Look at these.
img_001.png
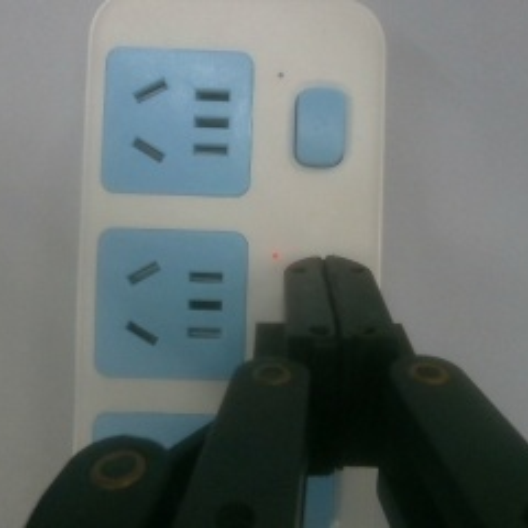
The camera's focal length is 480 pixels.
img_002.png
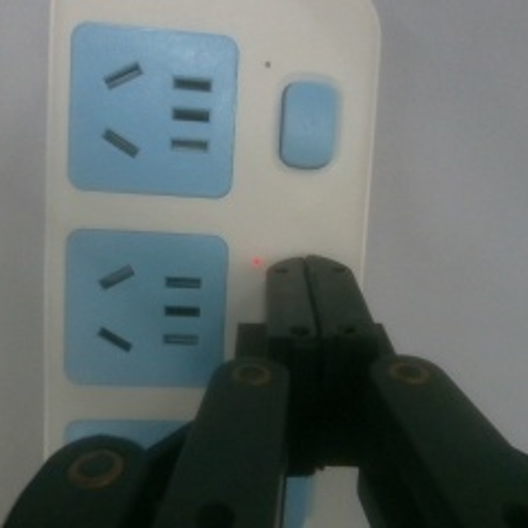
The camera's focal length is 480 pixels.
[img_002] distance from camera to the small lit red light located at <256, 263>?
4.1 inches
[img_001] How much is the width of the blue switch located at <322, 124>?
0.5 inches
